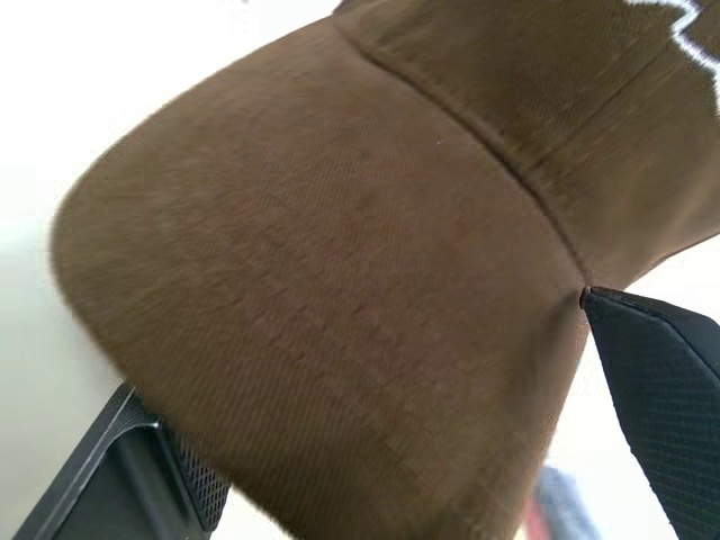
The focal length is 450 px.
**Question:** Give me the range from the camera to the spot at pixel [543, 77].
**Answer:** Approx. 3.2 inches.

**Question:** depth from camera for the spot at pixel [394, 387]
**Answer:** Approx. 2.5 inches.

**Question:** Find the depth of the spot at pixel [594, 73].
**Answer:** Approx. 3.1 inches.

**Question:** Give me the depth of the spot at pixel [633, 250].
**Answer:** Approx. 3.9 inches.

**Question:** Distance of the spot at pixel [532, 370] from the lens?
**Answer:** Approx. 3.3 inches.

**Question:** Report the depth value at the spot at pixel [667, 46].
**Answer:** Approx. 3.1 inches.

